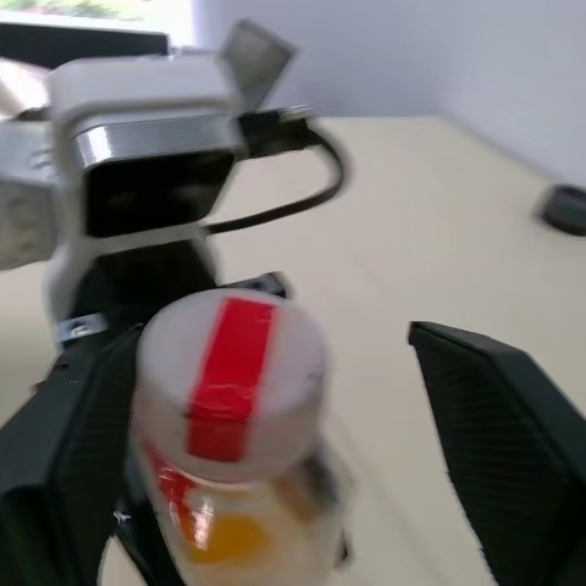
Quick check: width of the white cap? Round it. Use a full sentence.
To grasp the white cap, the gripper must open about 3 cm.
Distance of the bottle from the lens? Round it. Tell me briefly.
The scene depth at the bottle is 9 cm.
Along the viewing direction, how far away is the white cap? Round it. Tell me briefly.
The white cap sits 8 cm from the camera.
